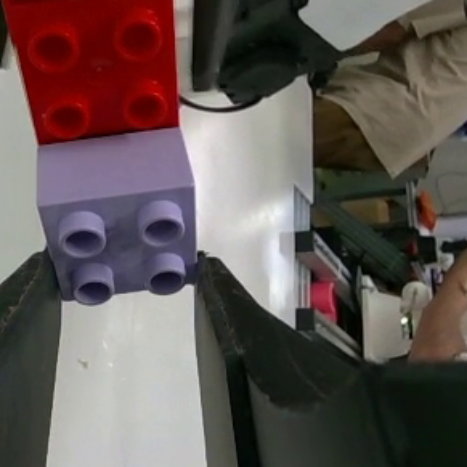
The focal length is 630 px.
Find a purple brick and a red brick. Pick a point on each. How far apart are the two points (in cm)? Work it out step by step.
Purple brick: at (117, 211), depth: about 12.4 cm
Red brick: at (93, 15), depth: about 11.8 cm
Offset in the image plane: about 3.7 cm
Depth offset = 12.4 - 11.8 = 0.6 cm
Total distance = sqrt(offset in the image plane^2 + depth offset^2) = sqrt(3.7^2 + 0.6^2) = 3.7 cm
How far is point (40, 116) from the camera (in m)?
0.128
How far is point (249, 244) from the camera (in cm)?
69.2
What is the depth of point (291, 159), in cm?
88.6
